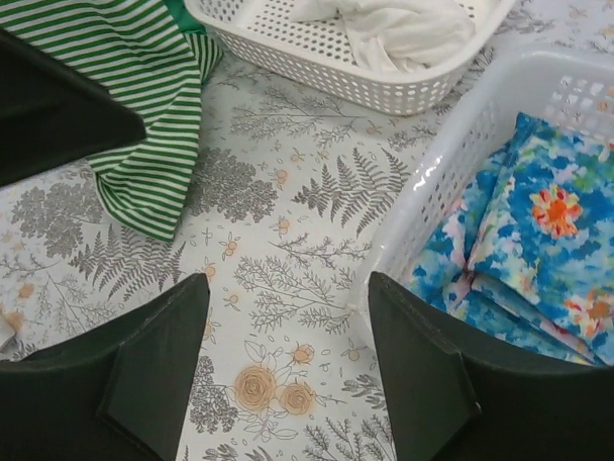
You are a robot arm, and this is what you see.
How far to the side of the end effector does the striped fabric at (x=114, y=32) lie in centimeters?
Answer:
Probably 17.8 cm to the left.
How far to go forward till I'm level with the striped fabric in centimeters?
Answer:
About 32.5 cm, forward only.
